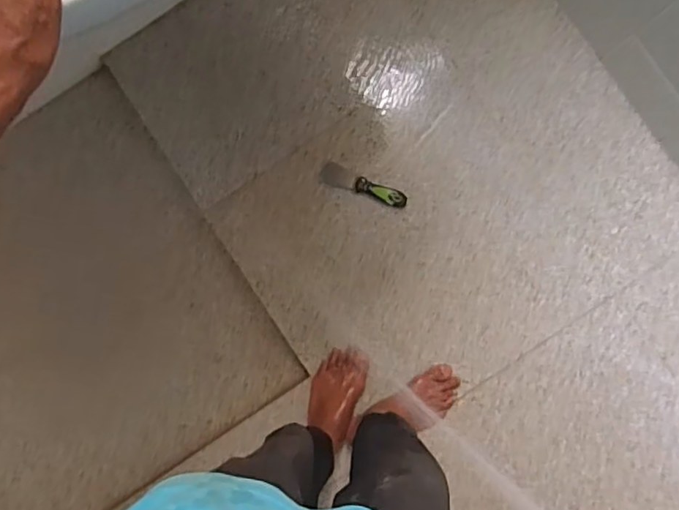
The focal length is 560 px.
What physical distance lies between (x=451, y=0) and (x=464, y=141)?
29.4 cm

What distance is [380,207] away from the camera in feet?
3.703

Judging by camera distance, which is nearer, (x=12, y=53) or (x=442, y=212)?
(x=12, y=53)

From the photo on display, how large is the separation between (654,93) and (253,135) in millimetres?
784

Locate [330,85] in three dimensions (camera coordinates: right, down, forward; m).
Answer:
(-0.019, -0.352, 1.141)

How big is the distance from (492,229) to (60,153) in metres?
0.924

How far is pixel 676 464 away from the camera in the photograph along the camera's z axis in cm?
111.8

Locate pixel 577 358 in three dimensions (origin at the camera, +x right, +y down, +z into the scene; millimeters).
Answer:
(473, 204, 1119)

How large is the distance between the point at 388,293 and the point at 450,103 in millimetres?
413

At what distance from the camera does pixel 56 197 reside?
3.945ft

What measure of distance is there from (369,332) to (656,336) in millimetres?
569

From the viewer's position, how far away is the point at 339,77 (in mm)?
1140

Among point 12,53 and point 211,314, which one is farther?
point 211,314

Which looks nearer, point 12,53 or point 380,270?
point 12,53

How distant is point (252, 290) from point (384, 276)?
27.2 centimetres

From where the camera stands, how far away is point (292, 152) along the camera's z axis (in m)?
1.149

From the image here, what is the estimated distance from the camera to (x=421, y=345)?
3.749ft

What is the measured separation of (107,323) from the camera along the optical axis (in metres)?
1.219

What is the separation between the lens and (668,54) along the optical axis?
3.022 feet

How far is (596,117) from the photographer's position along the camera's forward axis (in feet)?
3.636

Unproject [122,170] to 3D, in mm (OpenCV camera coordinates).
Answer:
(-459, -180, 1181)
